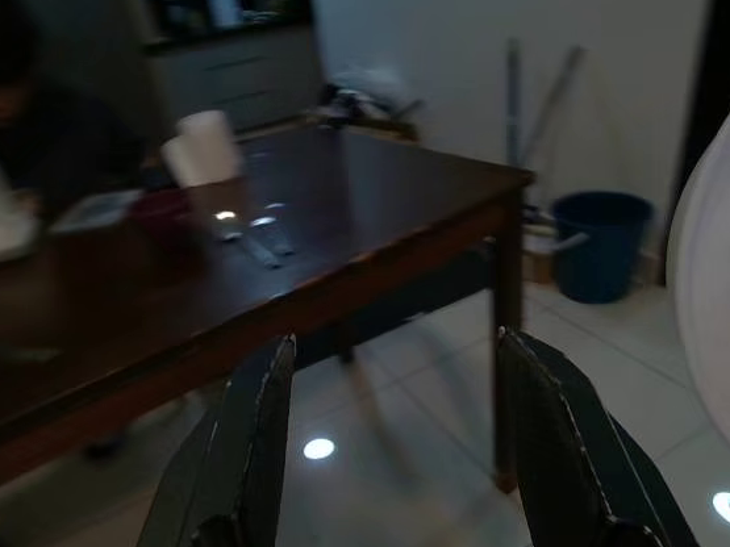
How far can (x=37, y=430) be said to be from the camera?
0.471 m

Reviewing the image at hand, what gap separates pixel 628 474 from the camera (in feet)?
0.232

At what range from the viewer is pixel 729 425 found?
0.482 ft

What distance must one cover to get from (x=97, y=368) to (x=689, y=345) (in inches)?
19.53

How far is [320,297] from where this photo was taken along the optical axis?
2.002 feet

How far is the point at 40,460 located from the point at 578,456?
1.794 ft

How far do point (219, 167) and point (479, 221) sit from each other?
495mm

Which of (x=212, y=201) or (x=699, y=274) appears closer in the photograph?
(x=699, y=274)

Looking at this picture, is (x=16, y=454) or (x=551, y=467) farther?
(x=16, y=454)

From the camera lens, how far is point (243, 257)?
26.61 inches

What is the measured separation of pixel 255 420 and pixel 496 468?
3.526 ft

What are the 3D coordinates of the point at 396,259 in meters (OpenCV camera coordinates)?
(0.038, -0.017, 0.665)

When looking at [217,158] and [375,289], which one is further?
[217,158]

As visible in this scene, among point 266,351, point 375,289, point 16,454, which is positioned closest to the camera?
point 266,351

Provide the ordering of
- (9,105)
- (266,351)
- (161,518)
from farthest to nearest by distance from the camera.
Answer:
1. (9,105)
2. (266,351)
3. (161,518)

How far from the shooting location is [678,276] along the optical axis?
14.6 centimetres

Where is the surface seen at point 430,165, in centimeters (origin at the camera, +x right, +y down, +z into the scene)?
(10.6, -17.6, 88.1)

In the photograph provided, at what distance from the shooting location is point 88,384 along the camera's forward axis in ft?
1.583

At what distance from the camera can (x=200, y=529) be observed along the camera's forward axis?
0.215 feet

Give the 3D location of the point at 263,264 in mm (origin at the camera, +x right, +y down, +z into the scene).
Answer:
(-122, -10, 646)

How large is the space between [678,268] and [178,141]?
3.137ft

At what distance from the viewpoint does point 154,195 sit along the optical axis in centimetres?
77.3

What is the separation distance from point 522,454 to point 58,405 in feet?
1.624
